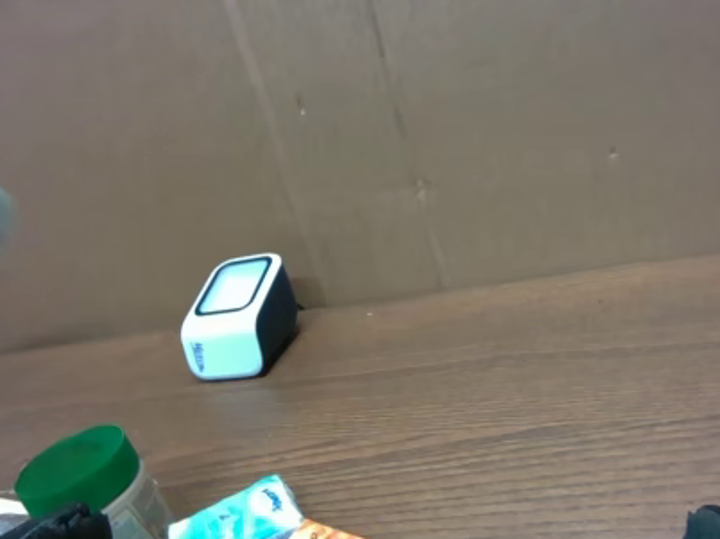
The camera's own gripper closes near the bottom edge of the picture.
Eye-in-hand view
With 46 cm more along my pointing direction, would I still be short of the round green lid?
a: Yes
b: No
b
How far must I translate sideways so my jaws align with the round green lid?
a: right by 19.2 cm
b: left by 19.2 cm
b
